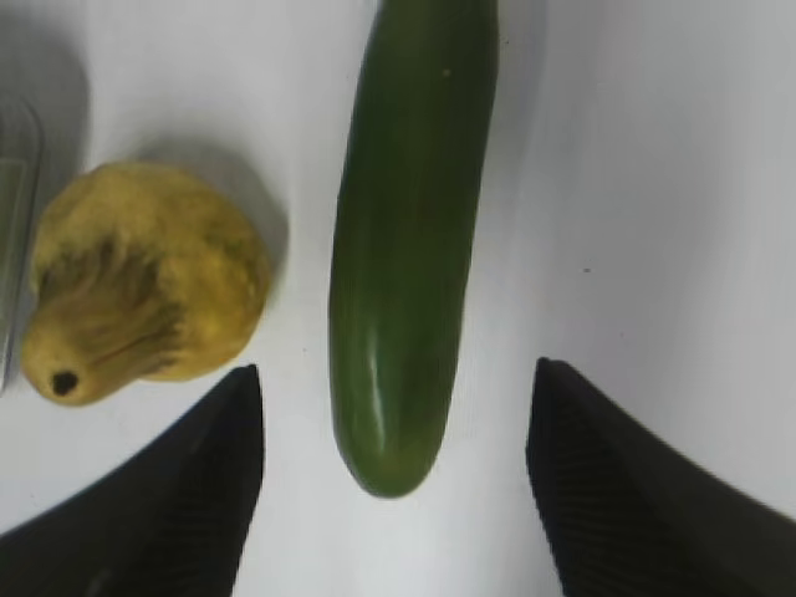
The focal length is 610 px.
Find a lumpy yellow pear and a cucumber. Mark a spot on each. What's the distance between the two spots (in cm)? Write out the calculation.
Lumpy yellow pear: at (151, 276), depth ≈ 17.1 cm
Cucumber: at (411, 187), depth ≈ 18.0 cm
Offset across the image ≈ 7.7 cm
Depth offset = 18.0 - 17.1 = 0.9 cm
Total distance = √(offset across the image² + depth offset²) = √(7.7² + 0.9²) = 7.8 cm
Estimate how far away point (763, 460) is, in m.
0.215
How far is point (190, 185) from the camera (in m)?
0.193
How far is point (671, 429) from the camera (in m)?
0.218
